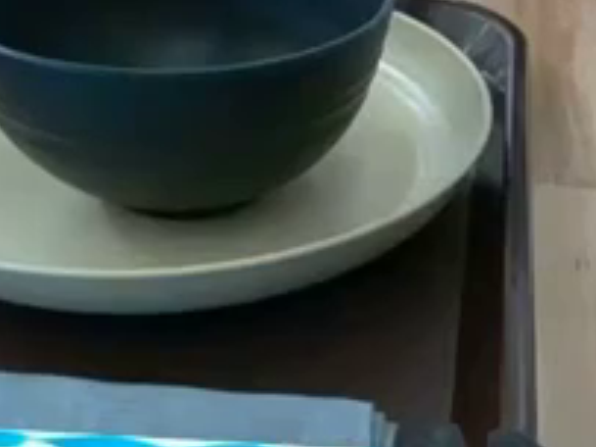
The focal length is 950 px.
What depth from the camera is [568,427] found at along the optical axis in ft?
0.89

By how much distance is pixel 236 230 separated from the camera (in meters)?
0.34

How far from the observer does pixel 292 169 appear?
33.3 cm

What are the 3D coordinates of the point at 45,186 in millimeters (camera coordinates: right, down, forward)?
(-93, -13, 373)

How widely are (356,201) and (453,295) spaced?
0.06m

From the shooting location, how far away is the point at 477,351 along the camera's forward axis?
0.29m

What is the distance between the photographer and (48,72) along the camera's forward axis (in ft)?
0.94

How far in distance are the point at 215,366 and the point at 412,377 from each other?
0.06m

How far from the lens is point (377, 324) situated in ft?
1.00

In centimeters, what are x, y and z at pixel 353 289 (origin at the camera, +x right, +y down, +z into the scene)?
(2.0, 2.3, 31.9)

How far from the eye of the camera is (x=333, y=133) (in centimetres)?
33.5

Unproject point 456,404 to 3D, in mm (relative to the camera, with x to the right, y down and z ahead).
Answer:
(47, 53, 272)

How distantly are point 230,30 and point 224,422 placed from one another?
0.20 m

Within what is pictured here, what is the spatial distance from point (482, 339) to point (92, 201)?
0.16 meters

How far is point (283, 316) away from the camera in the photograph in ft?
1.01

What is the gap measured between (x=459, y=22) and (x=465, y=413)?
279mm

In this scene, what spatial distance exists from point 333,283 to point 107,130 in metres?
0.09

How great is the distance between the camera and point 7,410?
0.866 feet
